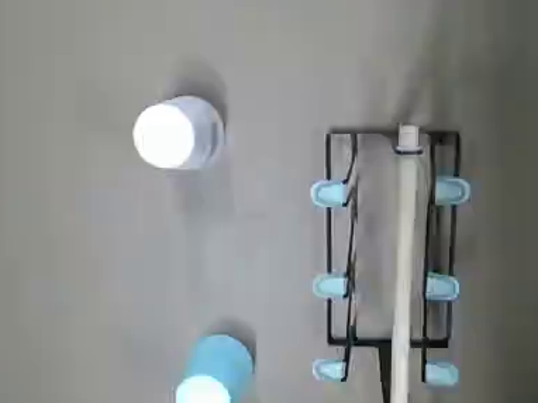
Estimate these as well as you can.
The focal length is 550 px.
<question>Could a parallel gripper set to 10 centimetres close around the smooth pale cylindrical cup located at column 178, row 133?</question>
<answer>yes</answer>
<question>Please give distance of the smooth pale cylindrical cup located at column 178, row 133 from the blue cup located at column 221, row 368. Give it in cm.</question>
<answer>Straight line: 24.0 centimetres.</answer>
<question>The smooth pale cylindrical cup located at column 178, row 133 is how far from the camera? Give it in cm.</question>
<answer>Somewhere near 48.5 centimetres.</answer>
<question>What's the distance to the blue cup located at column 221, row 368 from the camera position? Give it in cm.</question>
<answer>Around 56.1 centimetres.</answer>
